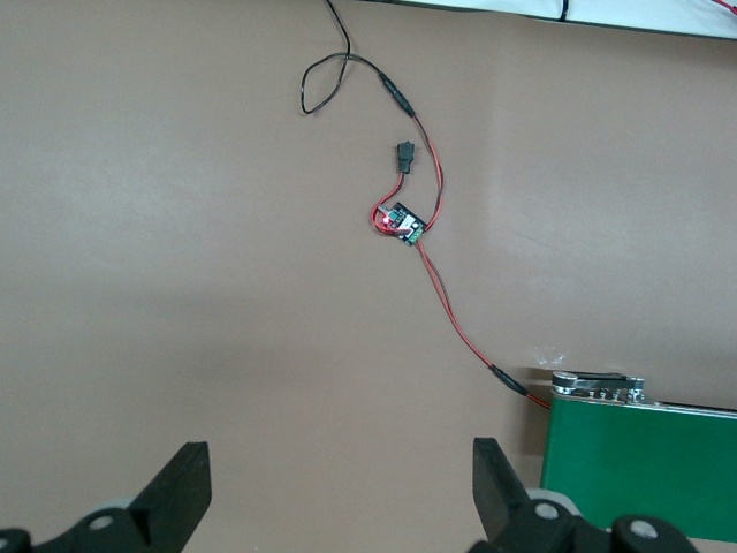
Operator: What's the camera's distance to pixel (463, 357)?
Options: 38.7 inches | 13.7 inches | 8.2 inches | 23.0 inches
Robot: 23.0 inches
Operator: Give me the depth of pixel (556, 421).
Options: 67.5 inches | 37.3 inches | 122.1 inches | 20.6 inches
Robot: 20.6 inches
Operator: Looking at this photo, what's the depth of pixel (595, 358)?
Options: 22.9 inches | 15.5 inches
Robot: 22.9 inches
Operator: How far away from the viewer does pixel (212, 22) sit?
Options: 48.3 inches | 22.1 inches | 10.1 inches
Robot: 22.1 inches
